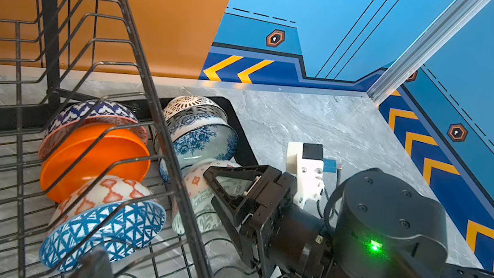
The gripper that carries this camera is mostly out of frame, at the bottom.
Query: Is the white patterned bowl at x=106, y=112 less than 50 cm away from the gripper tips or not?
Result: yep
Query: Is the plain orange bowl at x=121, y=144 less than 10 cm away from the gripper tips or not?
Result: nope
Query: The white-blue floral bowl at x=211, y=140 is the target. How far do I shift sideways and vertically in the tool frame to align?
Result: left 5.8 cm / down 16.2 cm
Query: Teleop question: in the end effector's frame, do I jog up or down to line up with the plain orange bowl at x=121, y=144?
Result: down
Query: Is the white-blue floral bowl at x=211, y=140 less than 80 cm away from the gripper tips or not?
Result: yep
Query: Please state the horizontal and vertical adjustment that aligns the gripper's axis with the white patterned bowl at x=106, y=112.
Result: left 15.9 cm / down 6.3 cm
